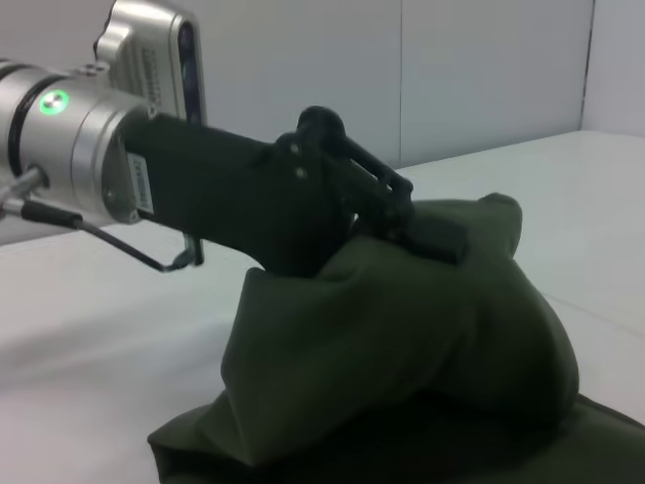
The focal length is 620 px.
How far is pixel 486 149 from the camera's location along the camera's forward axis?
3.475ft

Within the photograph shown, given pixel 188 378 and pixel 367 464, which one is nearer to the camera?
pixel 367 464

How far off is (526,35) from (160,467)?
0.92 metres

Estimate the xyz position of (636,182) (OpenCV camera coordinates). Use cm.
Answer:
(40.8, -7.8, 81.1)

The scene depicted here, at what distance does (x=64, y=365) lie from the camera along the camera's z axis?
17.85 inches

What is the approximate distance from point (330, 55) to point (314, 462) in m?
0.64

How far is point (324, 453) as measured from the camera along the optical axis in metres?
0.33

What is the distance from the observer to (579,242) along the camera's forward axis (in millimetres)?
625

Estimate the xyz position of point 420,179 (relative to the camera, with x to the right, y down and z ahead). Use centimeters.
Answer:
(14.1, -8.9, 89.0)

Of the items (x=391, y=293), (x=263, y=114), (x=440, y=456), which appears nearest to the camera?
(x=391, y=293)

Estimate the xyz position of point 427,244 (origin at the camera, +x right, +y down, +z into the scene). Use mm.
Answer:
(50, 1, 294)

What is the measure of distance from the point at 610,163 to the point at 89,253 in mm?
722

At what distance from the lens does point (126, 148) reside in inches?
12.76

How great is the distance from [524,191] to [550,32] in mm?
378

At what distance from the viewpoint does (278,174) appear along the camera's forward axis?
299 mm

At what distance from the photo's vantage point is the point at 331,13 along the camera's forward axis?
2.726ft

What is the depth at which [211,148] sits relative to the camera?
31.3 centimetres

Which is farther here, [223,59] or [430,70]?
[430,70]

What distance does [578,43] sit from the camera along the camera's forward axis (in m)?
1.07

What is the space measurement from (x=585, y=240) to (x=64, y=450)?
50.8 cm

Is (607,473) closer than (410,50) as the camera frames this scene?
Yes

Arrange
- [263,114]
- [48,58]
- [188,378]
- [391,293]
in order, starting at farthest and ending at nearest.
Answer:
[263,114] > [48,58] > [188,378] > [391,293]

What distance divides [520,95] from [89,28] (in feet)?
2.27
